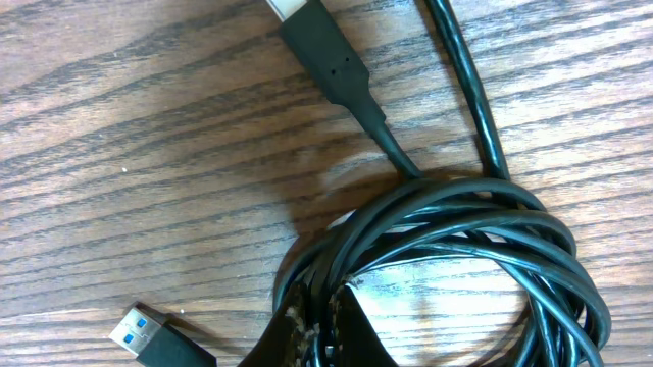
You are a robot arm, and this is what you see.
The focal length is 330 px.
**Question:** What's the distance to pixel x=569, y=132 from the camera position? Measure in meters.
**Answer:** 0.094 meters or so.

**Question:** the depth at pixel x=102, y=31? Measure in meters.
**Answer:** Pixel x=102, y=31 sits about 0.084 meters away.

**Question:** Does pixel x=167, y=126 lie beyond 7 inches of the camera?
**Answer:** No.

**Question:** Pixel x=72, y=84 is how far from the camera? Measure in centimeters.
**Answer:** Looks like 8.9 centimeters.

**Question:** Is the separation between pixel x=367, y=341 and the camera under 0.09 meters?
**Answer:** Yes.

